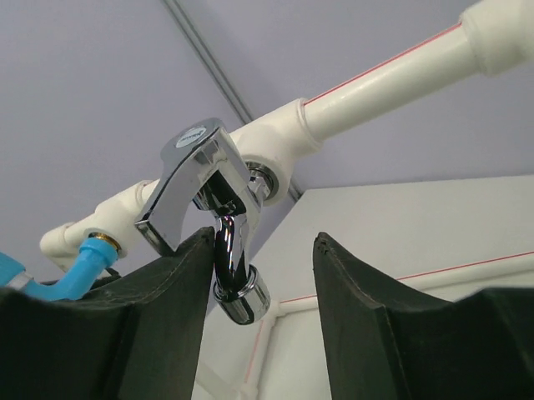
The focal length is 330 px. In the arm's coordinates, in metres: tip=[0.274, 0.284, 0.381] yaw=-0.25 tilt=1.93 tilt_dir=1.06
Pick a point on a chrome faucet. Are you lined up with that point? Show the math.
Chrome faucet: at (193, 167)
Going straight down, the gripper lands at: (262, 239)
Error right in the image ≈ 0.002 m
Error up in the image ≈ -0.014 m, ignoring height (the point only appears above the landing spot because of the viewpoint)
Image right, in the arm's axes = (cos(yaw), sin(yaw)) = (cos(-0.25), sin(-0.25)) = (0.969, -0.247)
Image up, in the arm's axes = (-sin(yaw), cos(yaw)) = (0.247, 0.969)
Move = error right × image right + error up × image up = 0.002 × (0.969, -0.247) + (-0.014) × (0.247, 0.969) = (-0.002, -0.014) m
Goal = tip + move = (0.274, 0.284) + (-0.002, -0.014) = (0.272, 0.270) m
Distance to move = √((-0.002)² + (-0.014)²) = 0.014 m
Lined up (within 0.02 m)? 0.014 < 0.02, so yes
